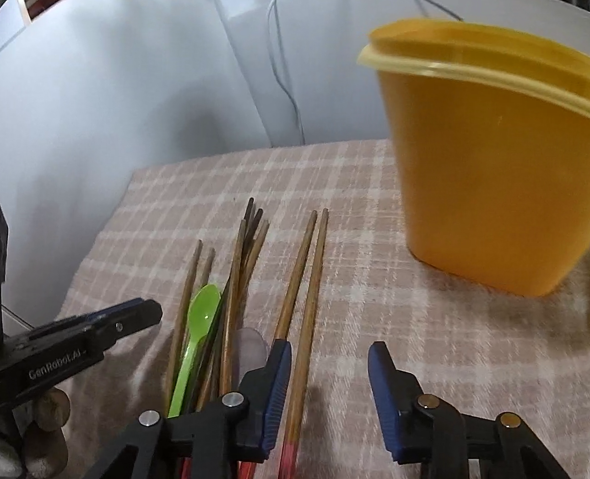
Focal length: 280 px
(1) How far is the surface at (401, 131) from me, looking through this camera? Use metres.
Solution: 0.111 m
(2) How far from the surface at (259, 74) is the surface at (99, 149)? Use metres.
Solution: 0.314 m
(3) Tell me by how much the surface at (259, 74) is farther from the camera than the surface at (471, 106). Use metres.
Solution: 0.397 m
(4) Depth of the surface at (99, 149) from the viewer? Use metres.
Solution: 0.357 m
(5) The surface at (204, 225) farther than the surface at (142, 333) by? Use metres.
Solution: 0.063 m
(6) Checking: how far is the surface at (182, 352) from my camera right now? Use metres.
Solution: 0.183 m
